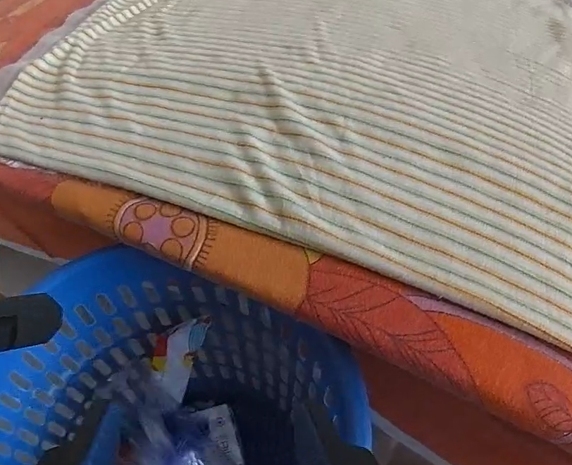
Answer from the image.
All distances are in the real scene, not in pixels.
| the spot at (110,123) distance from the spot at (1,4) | 26 inches |
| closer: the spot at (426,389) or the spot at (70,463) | the spot at (70,463) |
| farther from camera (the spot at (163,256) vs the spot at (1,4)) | the spot at (1,4) |
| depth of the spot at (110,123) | 10 inches |
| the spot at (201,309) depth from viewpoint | 12 inches |
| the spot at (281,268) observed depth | 8 inches |
